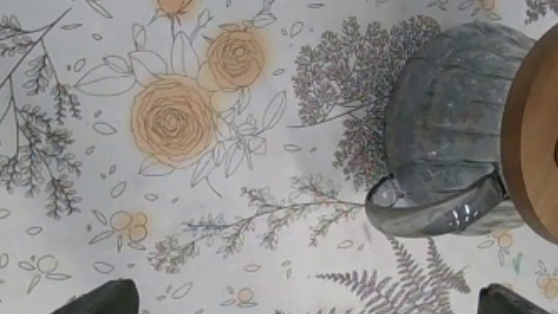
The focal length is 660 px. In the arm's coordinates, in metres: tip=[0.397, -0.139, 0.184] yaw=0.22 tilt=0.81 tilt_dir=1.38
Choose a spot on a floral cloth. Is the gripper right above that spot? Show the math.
Floral cloth: at (93, 42)
Spot straight below the gripper: (165, 205)
Offset right in the picture ~ -0.030 m
Offset up in the picture ~ 0.071 m
Picture right, in the arm's axes = (cos(yaw), sin(yaw)) = (cos(0.22), sin(0.22)) = (0.976, 0.218)
Picture up, in the arm's axes = (-sin(yaw), cos(yaw)) = (-0.218, 0.976)
Move = offset right * picture right + offset up * picture up = -0.030 * (0.976, 0.218) + 0.071 * (-0.218, 0.976) = (-0.045, 0.063) m
New position = tip + move = (0.397, -0.139) + (-0.045, 0.063) = (0.352, -0.076) m
Distance to move = sqrt((-0.045)**2 + 0.063**2) = 0.077 m
Lined up (within 0.02 m)? 0.077 >= 0.02, so no
